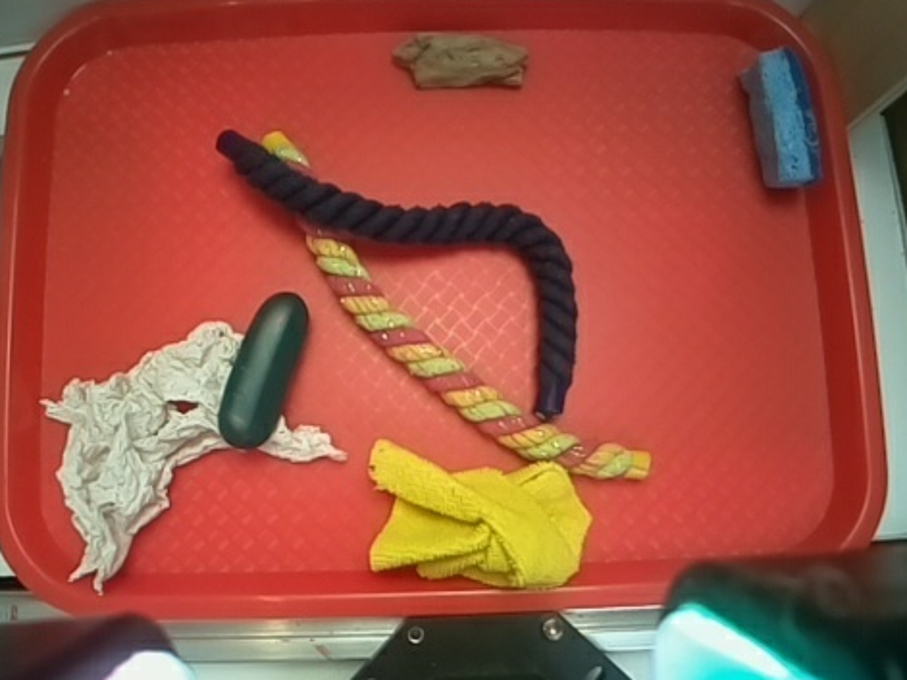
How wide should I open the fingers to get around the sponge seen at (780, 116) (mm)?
28 millimeters.
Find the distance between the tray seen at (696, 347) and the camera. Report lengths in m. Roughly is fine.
0.30 meters.
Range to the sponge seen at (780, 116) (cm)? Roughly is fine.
29 centimeters.
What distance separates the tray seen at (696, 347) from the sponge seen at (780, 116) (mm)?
116 millimeters.
